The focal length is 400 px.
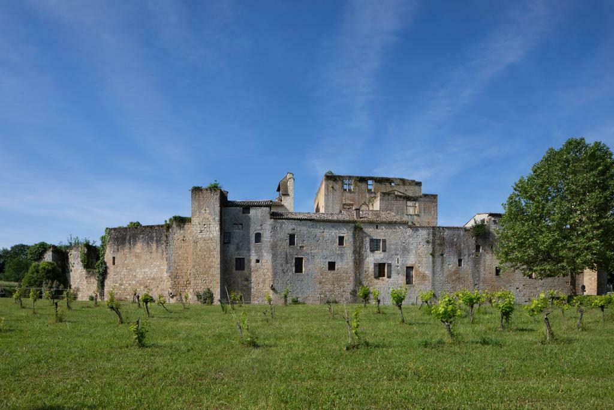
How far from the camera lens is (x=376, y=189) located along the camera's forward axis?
46.7 meters

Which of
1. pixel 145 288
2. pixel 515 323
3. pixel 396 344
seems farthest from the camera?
pixel 145 288

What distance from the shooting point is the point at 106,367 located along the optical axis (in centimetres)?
1082

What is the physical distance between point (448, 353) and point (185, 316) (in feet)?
48.3

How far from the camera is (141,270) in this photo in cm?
3647

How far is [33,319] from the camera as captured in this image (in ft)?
62.8

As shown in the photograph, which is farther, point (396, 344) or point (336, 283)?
point (336, 283)

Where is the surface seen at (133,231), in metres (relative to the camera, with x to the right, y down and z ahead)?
(-16.15, 2.46, 37.25)

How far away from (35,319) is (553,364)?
21.4m

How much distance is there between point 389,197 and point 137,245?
2588cm

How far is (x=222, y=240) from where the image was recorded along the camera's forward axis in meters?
35.5

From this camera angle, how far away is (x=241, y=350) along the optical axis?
41.9 feet

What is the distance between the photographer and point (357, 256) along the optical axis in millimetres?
37156

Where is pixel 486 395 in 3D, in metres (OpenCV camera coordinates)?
(3.87, 4.10, 8.63)

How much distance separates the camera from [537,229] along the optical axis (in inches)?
1127

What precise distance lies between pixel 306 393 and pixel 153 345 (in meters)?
7.03

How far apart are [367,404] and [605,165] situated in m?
27.8

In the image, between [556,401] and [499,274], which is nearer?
[556,401]

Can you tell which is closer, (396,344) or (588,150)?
(396,344)

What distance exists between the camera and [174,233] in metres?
35.8

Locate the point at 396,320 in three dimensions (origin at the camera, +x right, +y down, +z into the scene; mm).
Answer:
(4397, 5685, 19766)

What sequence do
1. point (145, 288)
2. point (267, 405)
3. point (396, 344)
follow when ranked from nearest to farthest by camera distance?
point (267, 405)
point (396, 344)
point (145, 288)

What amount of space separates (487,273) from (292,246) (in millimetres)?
18822
